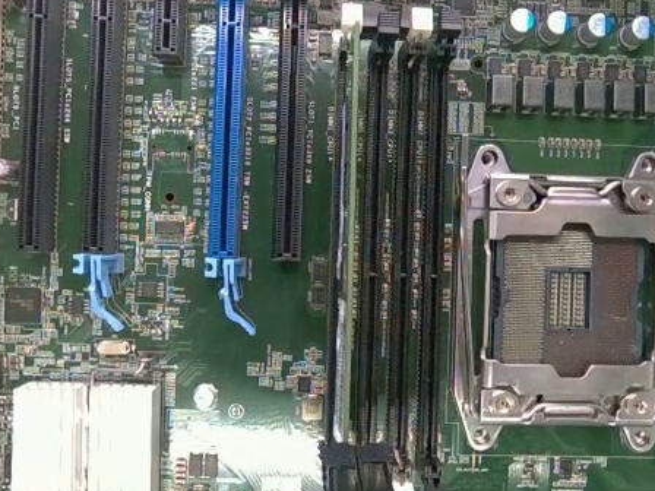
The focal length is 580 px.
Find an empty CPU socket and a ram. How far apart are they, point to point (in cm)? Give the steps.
Empty CPU socket: pixel (570, 300), depth: about 19.5 cm
Ram: pixel (354, 241), depth: about 19.3 cm
Offset in the image plane: about 7.6 cm
Depth offset = 19.5 - 19.3 = 0.2 cm
Total distance = sqrt(offset in the image plane^2 + depth offset^2) = sqrt(7.6^2 + 0.2^2) = 7.6 cm
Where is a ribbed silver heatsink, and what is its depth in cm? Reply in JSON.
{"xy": [86, 444], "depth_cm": 18.1}
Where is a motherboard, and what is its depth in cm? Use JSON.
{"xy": [225, 404], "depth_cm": 19.2}
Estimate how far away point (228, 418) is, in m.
0.192
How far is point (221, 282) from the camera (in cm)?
19.2
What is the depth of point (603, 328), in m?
0.195
